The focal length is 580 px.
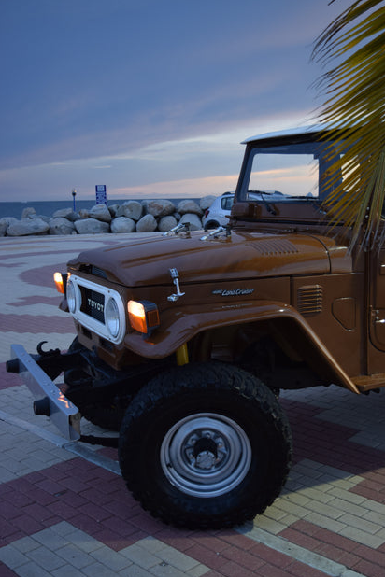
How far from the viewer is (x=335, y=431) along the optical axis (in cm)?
454

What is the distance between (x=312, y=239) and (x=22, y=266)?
13817mm

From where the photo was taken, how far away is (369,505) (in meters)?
3.43

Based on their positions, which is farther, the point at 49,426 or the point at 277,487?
the point at 49,426

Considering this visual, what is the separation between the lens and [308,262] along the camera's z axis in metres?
3.53

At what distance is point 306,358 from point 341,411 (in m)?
1.65

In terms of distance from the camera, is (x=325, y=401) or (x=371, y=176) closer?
(x=371, y=176)

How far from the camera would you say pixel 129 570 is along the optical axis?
2865mm

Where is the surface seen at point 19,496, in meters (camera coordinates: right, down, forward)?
(-1.09, 1.31, 3.65)

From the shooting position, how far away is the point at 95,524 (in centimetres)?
330

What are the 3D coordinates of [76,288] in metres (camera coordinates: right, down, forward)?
(-0.81, 0.00, 4.07)

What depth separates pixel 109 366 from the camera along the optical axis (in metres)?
3.90

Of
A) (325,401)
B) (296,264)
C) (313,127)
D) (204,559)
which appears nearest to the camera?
(204,559)

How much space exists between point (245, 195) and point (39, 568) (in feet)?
10.0

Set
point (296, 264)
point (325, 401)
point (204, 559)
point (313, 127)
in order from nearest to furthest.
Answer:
point (204, 559), point (296, 264), point (313, 127), point (325, 401)

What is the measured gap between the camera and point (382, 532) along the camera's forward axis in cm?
314

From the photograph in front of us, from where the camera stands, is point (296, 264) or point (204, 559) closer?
point (204, 559)

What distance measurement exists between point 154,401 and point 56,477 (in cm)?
130

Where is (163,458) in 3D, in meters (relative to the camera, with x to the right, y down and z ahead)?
(-0.16, 0.94, 3.19)

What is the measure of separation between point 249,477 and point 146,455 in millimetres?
593

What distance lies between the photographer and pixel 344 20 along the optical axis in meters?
2.84

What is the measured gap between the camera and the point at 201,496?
10.6 feet

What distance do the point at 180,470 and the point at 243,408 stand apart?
20.3 inches
